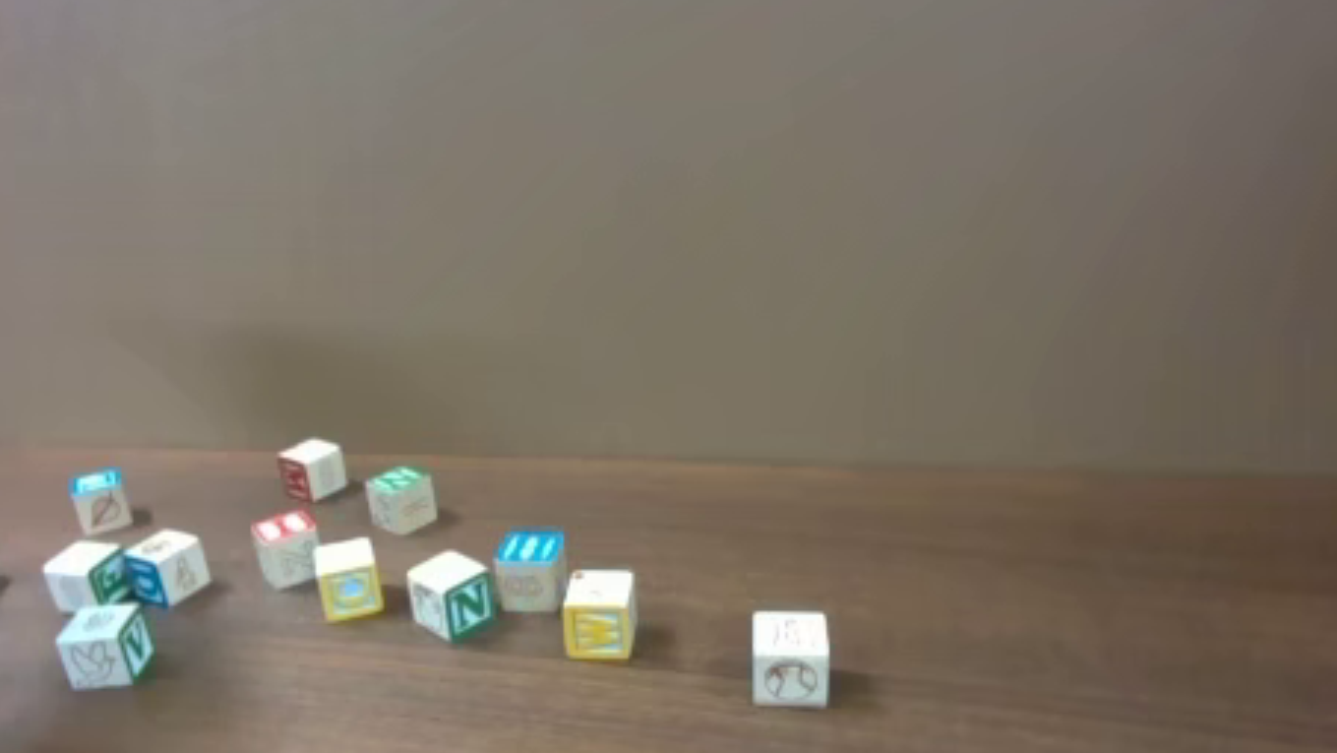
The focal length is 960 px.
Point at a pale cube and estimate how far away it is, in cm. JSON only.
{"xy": [789, 633], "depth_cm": 39.8}
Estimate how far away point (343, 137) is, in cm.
61.3
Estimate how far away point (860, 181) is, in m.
0.548
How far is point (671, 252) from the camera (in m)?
0.593
